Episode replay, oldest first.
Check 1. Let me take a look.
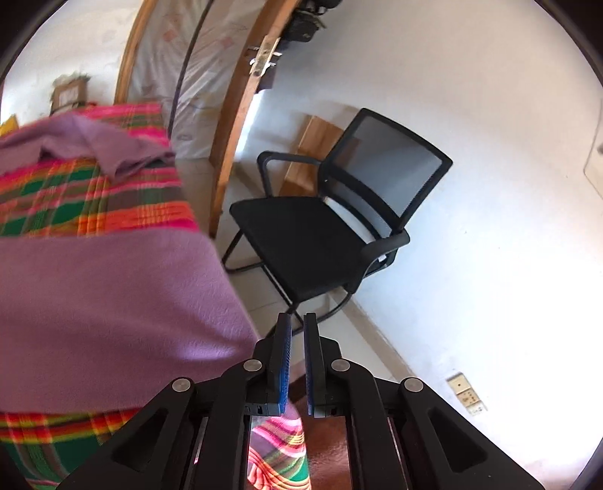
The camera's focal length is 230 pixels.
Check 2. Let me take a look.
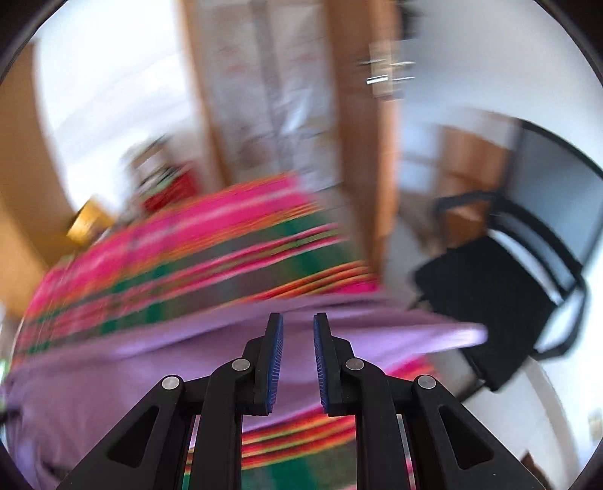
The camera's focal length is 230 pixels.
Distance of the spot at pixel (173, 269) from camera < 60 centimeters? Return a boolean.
True
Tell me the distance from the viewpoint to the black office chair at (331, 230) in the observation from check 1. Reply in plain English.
Relative to the camera, the black office chair at (331, 230) in the observation from check 1 sits at a depth of 91.2 centimeters.
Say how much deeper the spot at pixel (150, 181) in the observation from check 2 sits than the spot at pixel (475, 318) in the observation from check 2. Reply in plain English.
The camera's distance to the spot at pixel (150, 181) in the observation from check 2 is greater than its distance to the spot at pixel (475, 318) in the observation from check 2 by 44.8 centimeters.
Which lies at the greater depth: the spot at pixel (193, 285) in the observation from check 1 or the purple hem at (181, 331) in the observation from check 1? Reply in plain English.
Comparing how far the spot at pixel (193, 285) in the observation from check 1 and the purple hem at (181, 331) in the observation from check 1 are from the camera, the farther is the spot at pixel (193, 285) in the observation from check 1.
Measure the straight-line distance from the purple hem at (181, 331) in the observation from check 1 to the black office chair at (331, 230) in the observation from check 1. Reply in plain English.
The actual distance between the purple hem at (181, 331) in the observation from check 1 and the black office chair at (331, 230) in the observation from check 1 is close to 83.0 centimeters.
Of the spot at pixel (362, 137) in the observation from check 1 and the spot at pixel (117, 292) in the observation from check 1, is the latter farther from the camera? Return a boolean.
False
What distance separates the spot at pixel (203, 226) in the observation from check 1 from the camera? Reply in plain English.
Measured from the camera, the spot at pixel (203, 226) in the observation from check 1 is 122.0 centimeters away.
